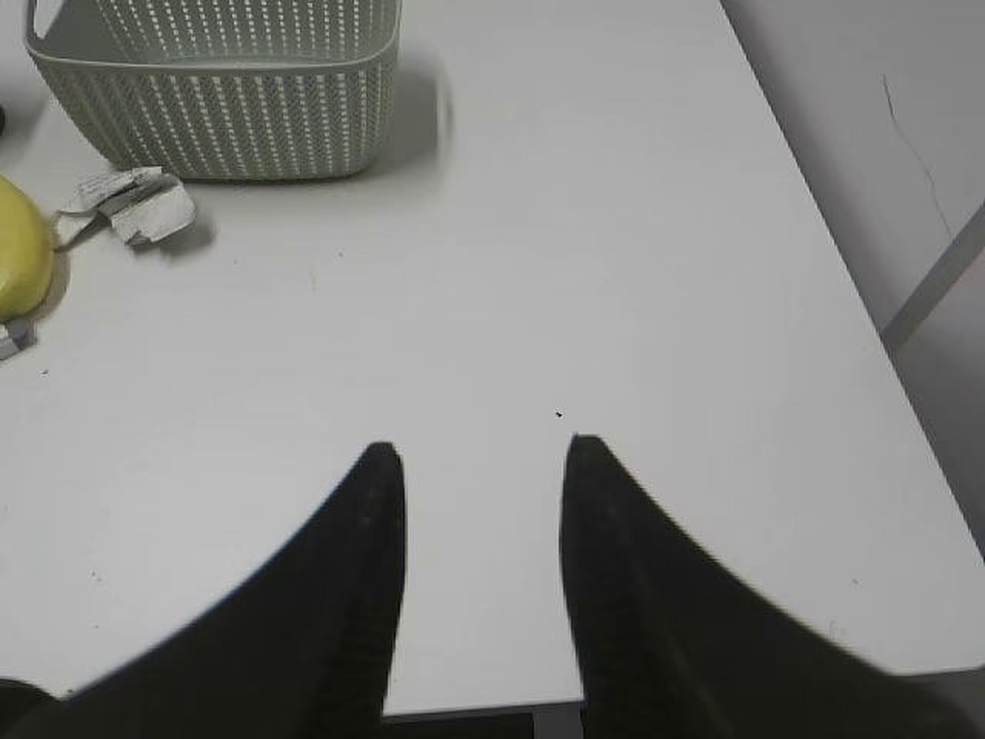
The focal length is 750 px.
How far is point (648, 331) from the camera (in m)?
0.432
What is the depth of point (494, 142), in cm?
52.2
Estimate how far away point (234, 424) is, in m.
0.384
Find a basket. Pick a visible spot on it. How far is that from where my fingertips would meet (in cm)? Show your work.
Where the fingertips would meet: pixel (488, 500), depth: about 12.1 cm
Basket: pixel (200, 88), depth: about 41.6 cm
Ahead = object depth - fingertip depth = 41.6 - 12.1 = 29.5 cm
Right of the fingertips: about -16.0 cm
Down from the fingertips: about -16.4 cm
Total distance = sqrt(ahead^2 + right^2 + down^2) = sqrt(29.5^2 + (-16.0)^2 + (-16.4)^2) = 37.4 cm
